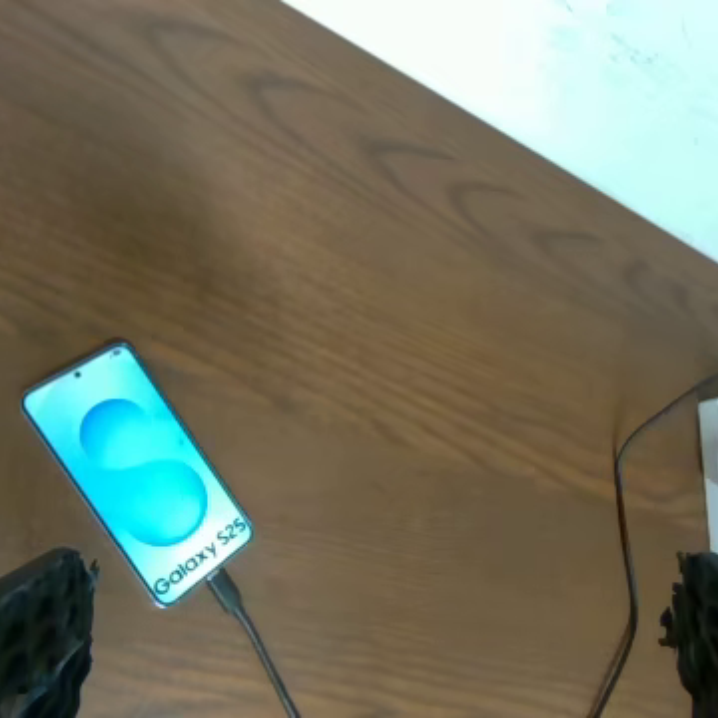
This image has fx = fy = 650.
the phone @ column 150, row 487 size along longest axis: 14.6 centimeters
